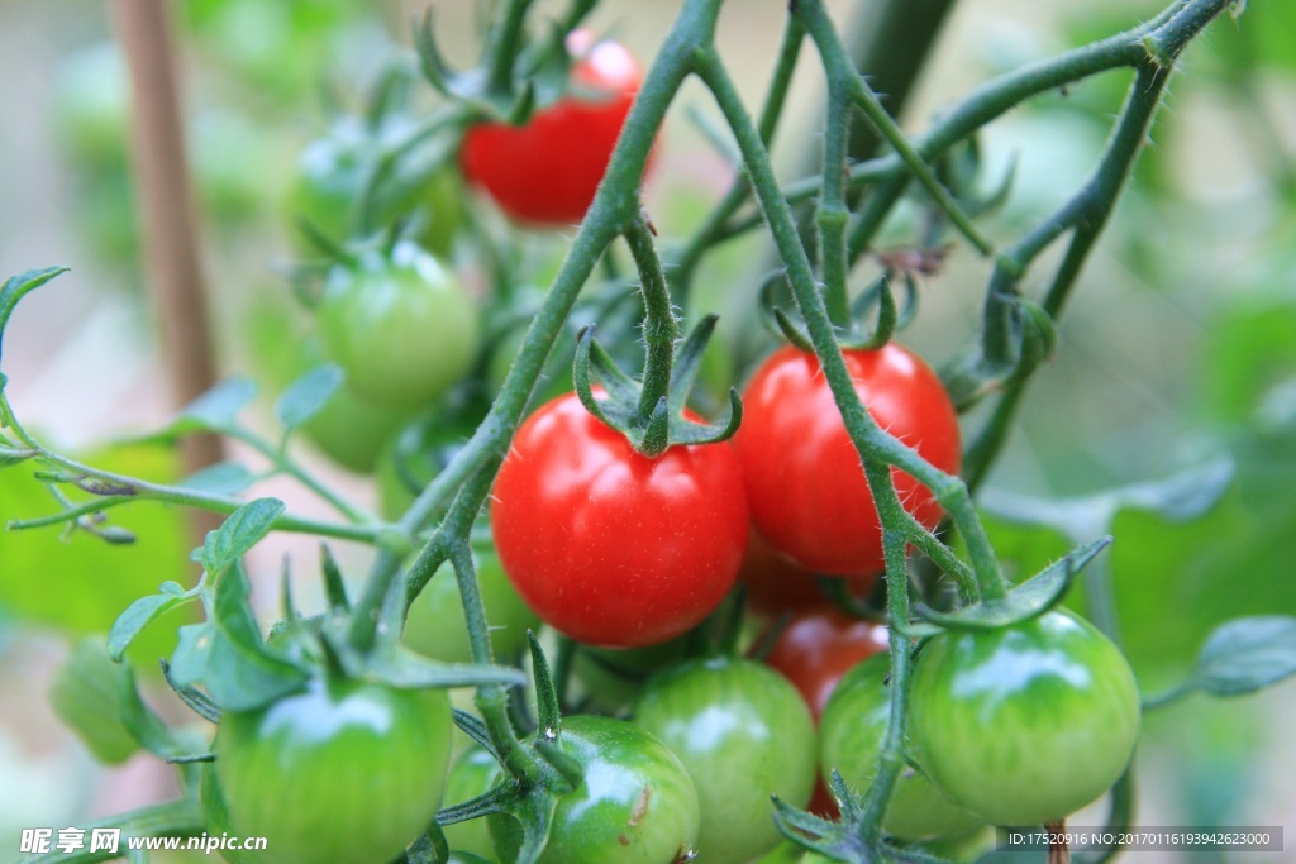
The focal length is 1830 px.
Need depth of the thick green stem at x=653, y=319 from the camera. Use cm.
Answer: 21.4 cm
Estimate the true distance between the green stem at x=828, y=342 and the spot at pixel x=710, y=672. Use cm.
Answer: 5.3 cm
How far into the scene is the blurred green leaf at x=238, y=534, counting from the camera? Use cm.
Answer: 20.6 cm
The spot at pixel x=710, y=672 — depth? Use cm.
Answer: 24.2 cm
depth from camera for the ripe red tomato at x=615, y=528
Use cm.
Answer: 22.5 cm
Measure how far the thick green stem at x=653, y=319 and the ripe red tomato at x=615, y=528 are from each other. Use cm.
Answer: 2.7 cm
How far is the green cherry tomato at x=1024, y=717 from me, looking through this camera? Use cm.
Answer: 19.9 cm
